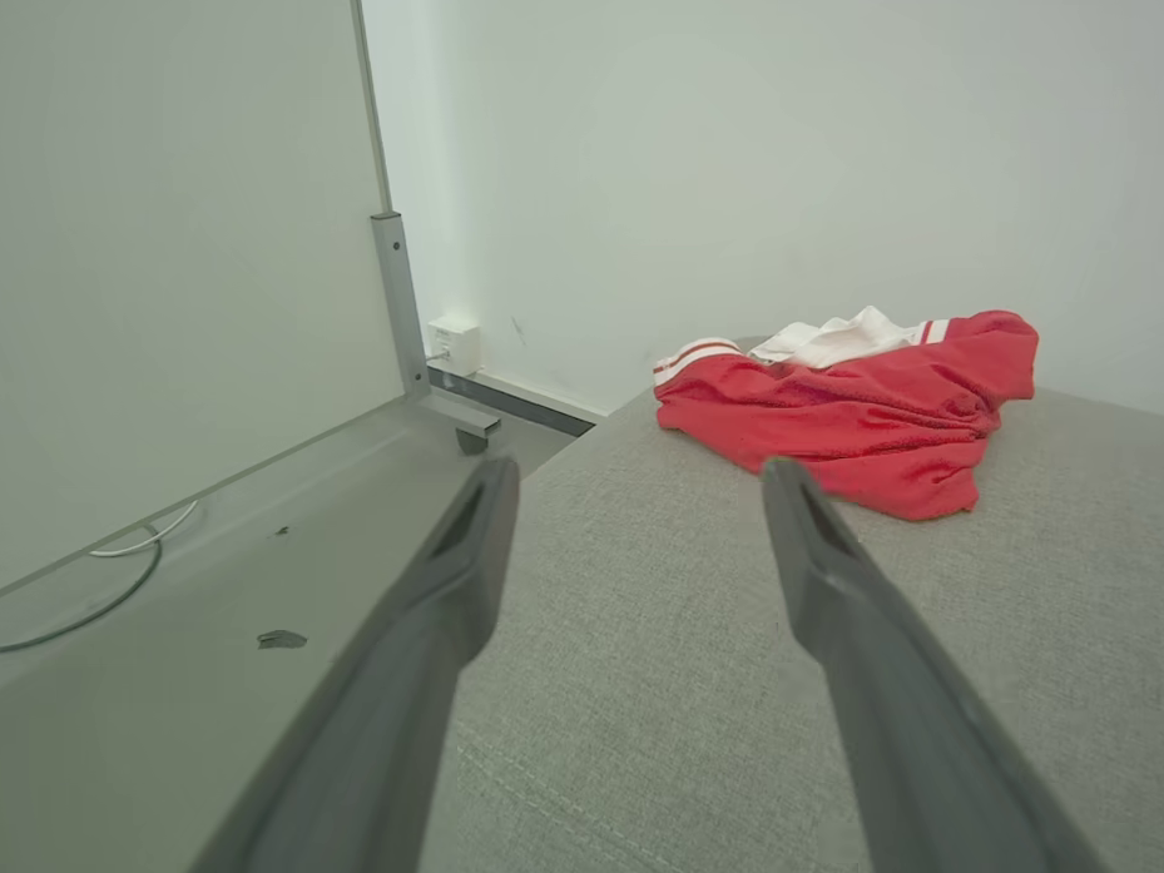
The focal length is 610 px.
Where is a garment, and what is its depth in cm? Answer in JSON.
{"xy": [882, 415], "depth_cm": 36.2}
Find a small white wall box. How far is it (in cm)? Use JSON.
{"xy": [452, 333], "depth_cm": 108.7}
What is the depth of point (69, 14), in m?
0.555
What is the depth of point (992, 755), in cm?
5.6
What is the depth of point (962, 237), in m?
0.648
